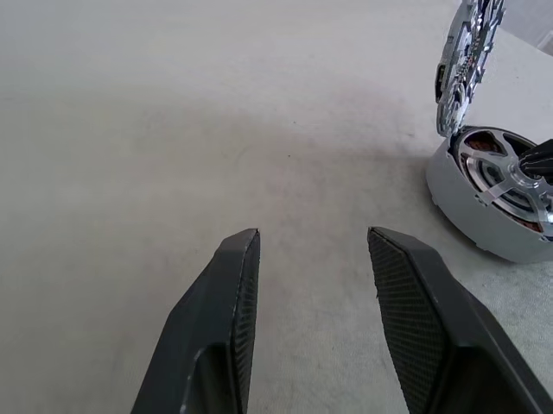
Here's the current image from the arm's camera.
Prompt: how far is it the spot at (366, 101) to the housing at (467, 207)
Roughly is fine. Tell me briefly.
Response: Straight line: 10 centimetres.

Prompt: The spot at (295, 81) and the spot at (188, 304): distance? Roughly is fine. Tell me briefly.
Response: roughly 18 centimetres

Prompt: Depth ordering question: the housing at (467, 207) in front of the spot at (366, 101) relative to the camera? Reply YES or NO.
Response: YES.

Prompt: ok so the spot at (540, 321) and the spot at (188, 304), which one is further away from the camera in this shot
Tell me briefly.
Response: Looks like the spot at (540, 321).

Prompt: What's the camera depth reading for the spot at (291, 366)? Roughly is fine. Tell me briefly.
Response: 10 centimetres or so.

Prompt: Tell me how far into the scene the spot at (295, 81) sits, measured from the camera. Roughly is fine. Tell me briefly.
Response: Close to 22 centimetres.

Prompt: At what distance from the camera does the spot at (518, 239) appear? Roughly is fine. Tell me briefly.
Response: 14 centimetres from the camera.

